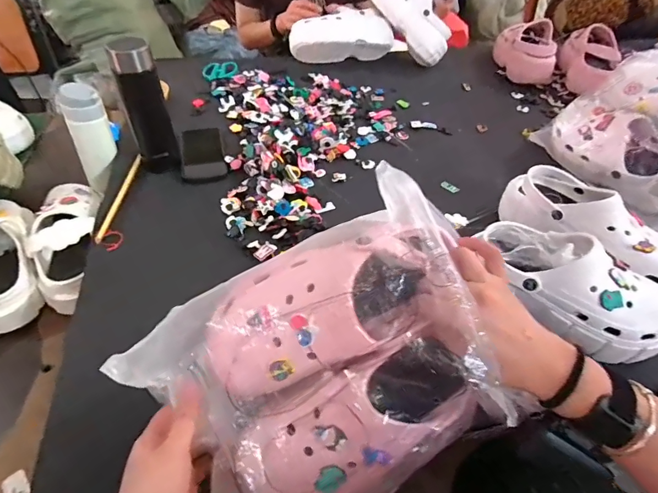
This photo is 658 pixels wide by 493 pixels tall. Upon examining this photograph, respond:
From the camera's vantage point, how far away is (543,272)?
47.4 cm

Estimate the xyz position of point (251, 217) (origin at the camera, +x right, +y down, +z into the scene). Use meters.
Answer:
(-0.121, -0.046, 0.639)

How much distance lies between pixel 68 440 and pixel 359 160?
595 mm

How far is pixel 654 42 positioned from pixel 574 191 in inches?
45.26

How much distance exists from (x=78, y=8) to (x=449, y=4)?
181.5cm

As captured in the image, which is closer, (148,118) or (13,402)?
(13,402)

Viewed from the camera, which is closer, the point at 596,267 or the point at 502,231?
the point at 596,267

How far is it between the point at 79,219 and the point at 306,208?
34.9cm

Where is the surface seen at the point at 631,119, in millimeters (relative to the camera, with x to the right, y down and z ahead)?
(493, -207, 654)

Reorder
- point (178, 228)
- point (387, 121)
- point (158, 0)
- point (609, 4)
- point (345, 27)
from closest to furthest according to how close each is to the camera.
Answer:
1. point (178, 228)
2. point (387, 121)
3. point (345, 27)
4. point (609, 4)
5. point (158, 0)

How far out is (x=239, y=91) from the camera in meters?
0.91

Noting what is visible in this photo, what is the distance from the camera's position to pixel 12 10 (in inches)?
52.26

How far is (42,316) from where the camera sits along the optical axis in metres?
0.63

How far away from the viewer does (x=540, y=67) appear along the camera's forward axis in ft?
3.19

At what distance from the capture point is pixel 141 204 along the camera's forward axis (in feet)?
2.17

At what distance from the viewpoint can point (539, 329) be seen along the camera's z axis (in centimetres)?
34.4

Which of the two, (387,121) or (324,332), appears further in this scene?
(387,121)

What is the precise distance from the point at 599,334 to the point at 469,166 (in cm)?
38.4

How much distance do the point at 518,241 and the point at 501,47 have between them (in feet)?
2.51

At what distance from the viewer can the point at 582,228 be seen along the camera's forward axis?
1.837 feet

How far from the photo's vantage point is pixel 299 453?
0.34 metres

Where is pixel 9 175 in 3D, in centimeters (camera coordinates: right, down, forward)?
(-56.0, -12.5, 72.0)

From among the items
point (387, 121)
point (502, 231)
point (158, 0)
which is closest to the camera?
point (502, 231)
